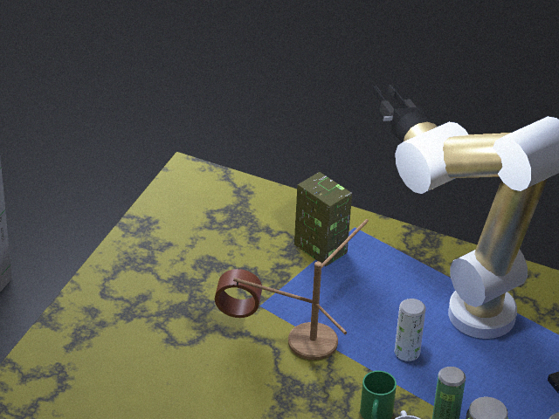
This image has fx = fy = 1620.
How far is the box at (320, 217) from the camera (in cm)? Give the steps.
Real size ≈ 11.7 cm
Edges: (296, 216), (349, 219)
Size in pixels = √((349 - 296)² + (219 - 216)²) = 53 px
Depth = focal length · real size / size in pixels = 1620 · 11.7 / 53 = 357.6 cm
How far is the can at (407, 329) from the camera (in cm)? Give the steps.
Real size ≈ 5.1 cm
Edges: (396, 328), (422, 331)
Size in pixels = √((422 - 396)² + (331 - 328)²) = 26 px
Depth = focal length · real size / size in pixels = 1620 · 5.1 / 26 = 317.8 cm
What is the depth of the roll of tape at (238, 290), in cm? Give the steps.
Real size ≈ 10.3 cm
Edges: (232, 316), (244, 270)
Size in pixels = √((244 - 232)² + (316 - 270)²) = 48 px
Depth = focal length · real size / size in pixels = 1620 · 10.3 / 48 = 347.6 cm
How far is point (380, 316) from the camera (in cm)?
342.4
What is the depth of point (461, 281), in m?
3.34
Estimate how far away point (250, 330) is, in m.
3.38
